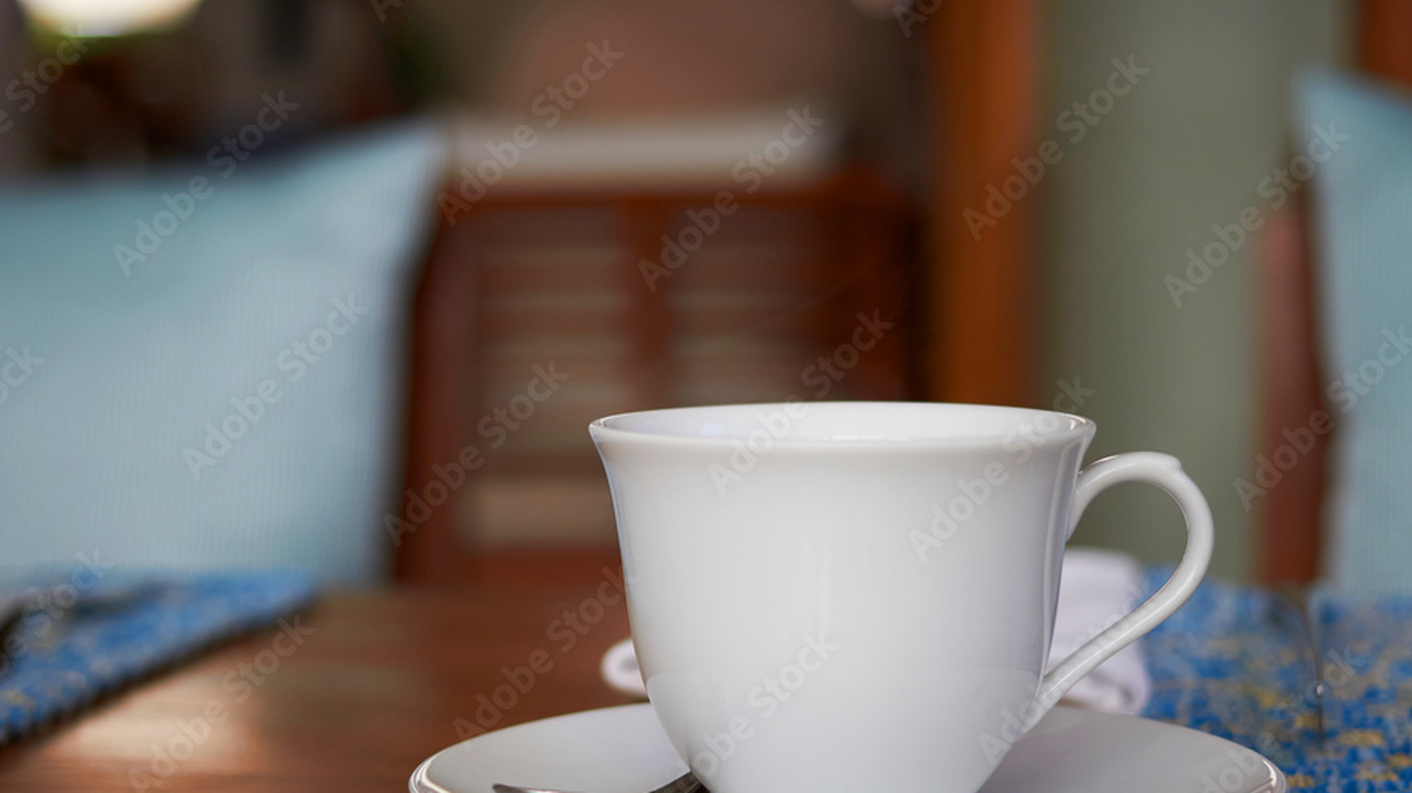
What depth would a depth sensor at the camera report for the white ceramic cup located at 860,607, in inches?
Roughly 15.7 inches.
